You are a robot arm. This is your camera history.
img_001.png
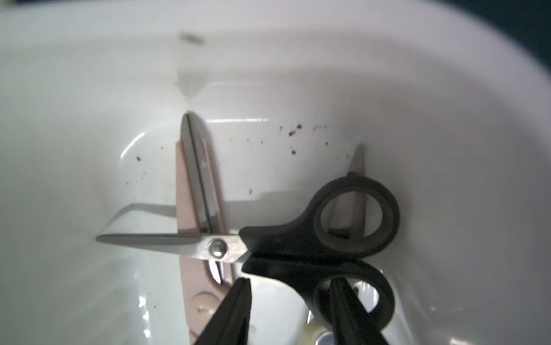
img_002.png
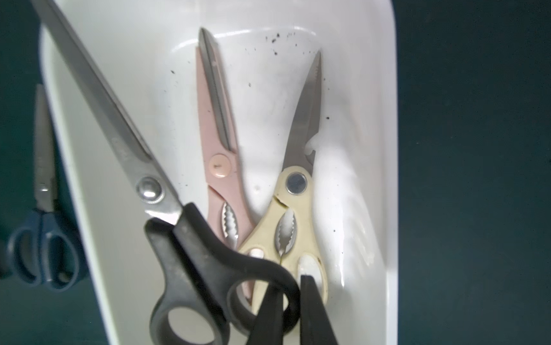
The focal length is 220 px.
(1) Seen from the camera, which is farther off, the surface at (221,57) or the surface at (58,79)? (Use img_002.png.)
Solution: the surface at (221,57)
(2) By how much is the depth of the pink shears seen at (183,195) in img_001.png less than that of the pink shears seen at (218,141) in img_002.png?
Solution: 59 millimetres
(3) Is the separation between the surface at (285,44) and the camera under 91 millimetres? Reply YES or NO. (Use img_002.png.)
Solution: NO
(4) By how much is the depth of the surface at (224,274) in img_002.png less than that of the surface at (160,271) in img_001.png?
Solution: 39 millimetres
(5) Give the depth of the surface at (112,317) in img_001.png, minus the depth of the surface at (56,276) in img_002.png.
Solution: -94 millimetres
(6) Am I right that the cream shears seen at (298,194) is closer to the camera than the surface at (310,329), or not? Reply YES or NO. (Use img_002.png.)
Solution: NO
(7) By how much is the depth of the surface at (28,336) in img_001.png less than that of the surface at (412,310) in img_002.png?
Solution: 92 millimetres
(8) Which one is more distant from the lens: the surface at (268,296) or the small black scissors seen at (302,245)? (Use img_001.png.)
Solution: the surface at (268,296)
